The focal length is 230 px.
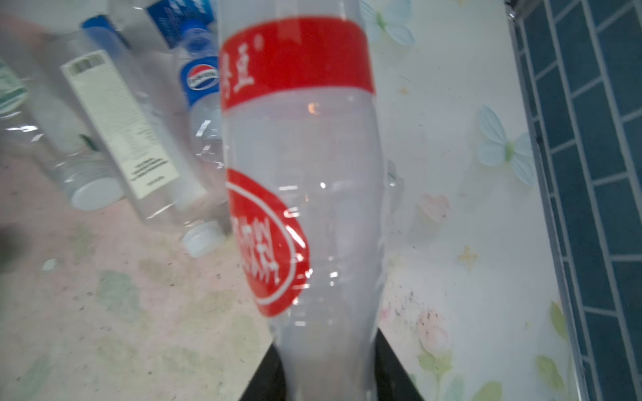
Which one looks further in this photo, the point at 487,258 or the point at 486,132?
the point at 486,132

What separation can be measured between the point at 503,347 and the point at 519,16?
1.639ft

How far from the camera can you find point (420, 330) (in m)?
0.243

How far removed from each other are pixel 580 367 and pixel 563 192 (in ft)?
0.759

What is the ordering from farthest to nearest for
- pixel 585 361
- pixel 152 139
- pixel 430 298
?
1. pixel 585 361
2. pixel 430 298
3. pixel 152 139

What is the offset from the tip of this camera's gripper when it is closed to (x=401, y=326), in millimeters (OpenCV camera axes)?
(80, 65, 146)

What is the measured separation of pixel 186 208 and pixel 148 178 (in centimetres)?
3.4

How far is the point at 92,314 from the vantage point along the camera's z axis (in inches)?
7.98

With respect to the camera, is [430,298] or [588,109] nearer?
[430,298]

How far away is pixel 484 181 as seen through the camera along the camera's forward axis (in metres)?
0.293

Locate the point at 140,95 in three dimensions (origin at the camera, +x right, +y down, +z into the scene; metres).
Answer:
(-0.159, -0.092, 0.192)

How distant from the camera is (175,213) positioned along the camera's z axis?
181 millimetres

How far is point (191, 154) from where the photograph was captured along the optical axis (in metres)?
0.197

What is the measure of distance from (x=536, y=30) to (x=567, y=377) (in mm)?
500

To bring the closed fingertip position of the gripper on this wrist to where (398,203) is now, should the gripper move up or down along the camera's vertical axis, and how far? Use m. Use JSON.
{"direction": "up", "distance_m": 0.058}

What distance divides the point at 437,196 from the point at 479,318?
0.448ft

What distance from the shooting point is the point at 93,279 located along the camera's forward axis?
0.208 meters

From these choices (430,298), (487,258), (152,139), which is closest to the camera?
(152,139)

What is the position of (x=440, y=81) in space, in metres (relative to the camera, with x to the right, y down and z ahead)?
(0.159, -0.168, 0.316)

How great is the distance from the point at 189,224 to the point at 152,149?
0.207 ft

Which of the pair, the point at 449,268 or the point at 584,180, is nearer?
the point at 449,268

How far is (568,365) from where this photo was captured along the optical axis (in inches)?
10.26

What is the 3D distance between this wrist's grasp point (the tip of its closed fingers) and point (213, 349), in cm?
17.2

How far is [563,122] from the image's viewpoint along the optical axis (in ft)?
1.136

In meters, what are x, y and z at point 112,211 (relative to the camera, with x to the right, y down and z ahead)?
(-0.211, 0.001, 0.221)

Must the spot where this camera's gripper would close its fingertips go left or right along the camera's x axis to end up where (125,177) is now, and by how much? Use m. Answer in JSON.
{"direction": "left", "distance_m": 0.157}

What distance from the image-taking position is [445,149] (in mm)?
294
